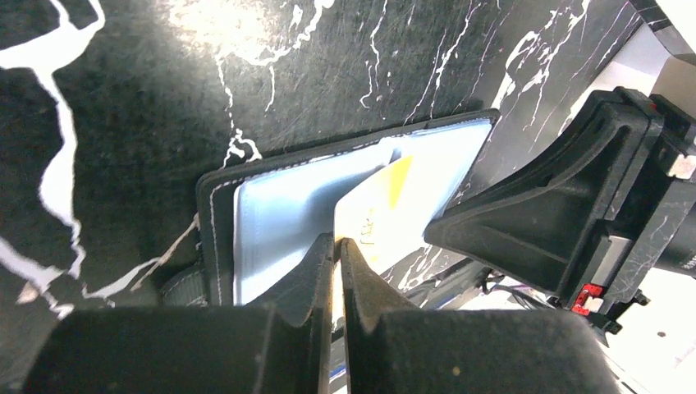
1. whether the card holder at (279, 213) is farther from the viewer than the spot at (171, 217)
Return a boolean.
true
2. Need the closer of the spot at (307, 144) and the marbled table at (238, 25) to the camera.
the marbled table at (238, 25)
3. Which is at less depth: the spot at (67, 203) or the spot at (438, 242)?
the spot at (67, 203)
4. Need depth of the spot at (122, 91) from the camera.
roughly 0.080 m
